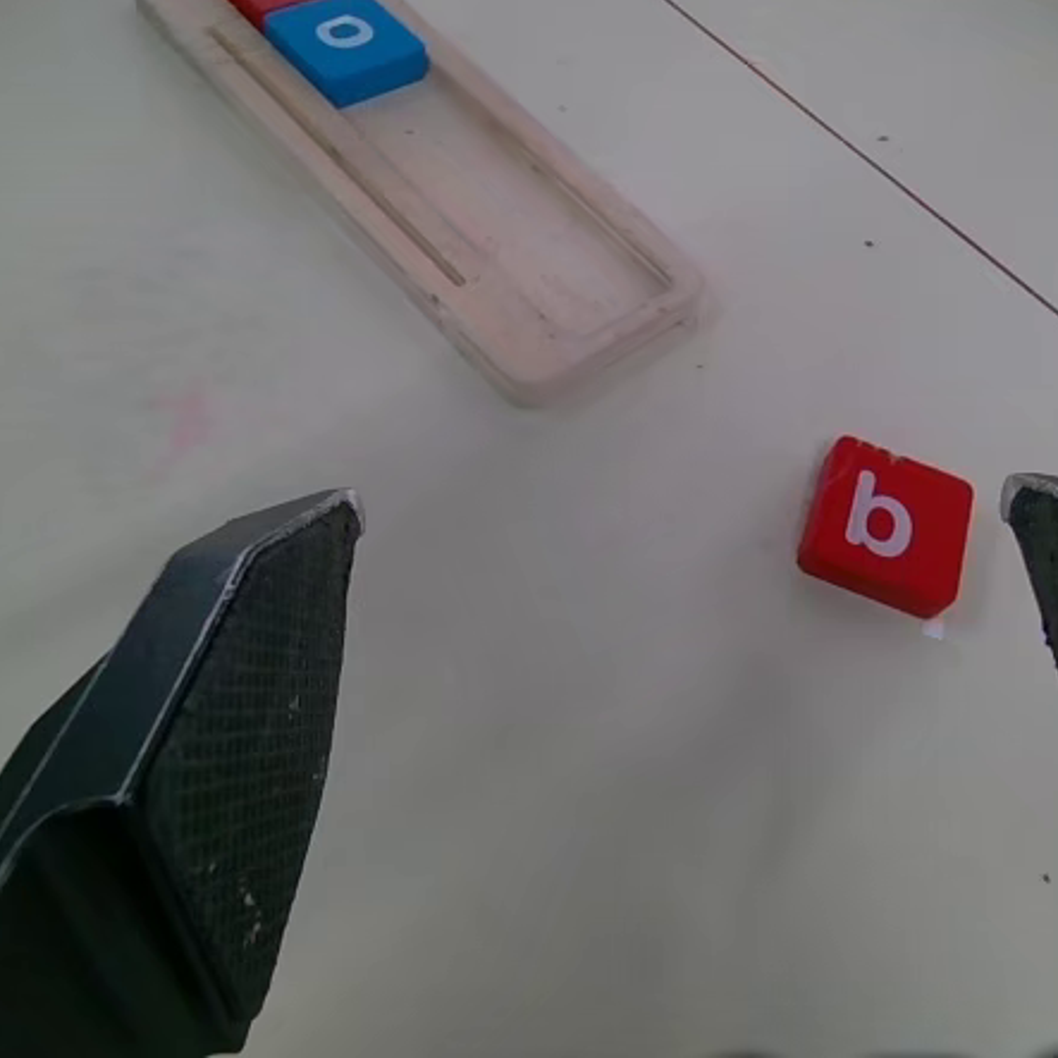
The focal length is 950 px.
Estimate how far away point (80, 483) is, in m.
0.172
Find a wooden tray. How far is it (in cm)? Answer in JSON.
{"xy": [507, 240], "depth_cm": 22.3}
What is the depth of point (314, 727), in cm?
8.5
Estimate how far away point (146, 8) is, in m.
0.248
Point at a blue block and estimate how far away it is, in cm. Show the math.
Location: (342, 41)
Edges: (307, 3), (393, 89)
Apparent span = √((393 - 307)² + (89 - 3)²) = 122 px
True span ≈ 3.3 cm
Distance from the camera = focal length × true span / apparent span = 950 × 3.3 / 122 = 25.7 cm
